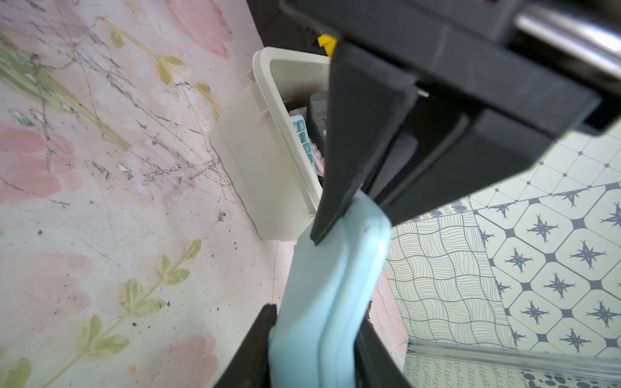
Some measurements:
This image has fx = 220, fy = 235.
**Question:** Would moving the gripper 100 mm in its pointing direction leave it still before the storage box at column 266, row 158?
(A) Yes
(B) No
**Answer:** A

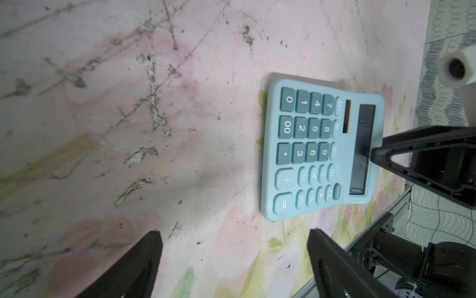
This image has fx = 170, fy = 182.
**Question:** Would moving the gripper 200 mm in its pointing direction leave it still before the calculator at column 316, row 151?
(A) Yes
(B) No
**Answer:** B

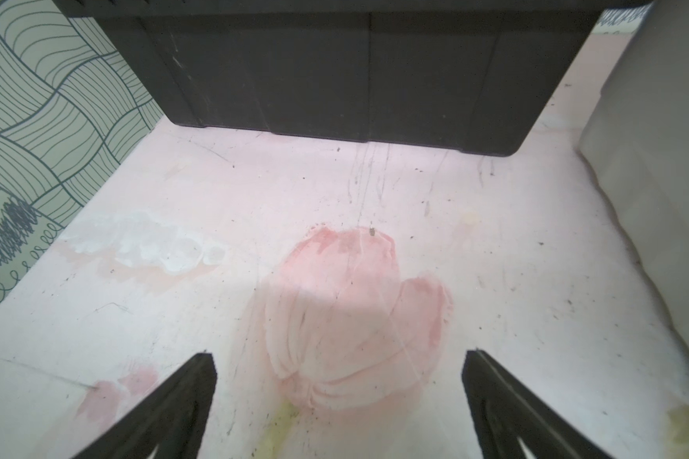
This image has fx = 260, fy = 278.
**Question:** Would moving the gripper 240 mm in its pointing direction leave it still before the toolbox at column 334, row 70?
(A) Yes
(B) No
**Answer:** B

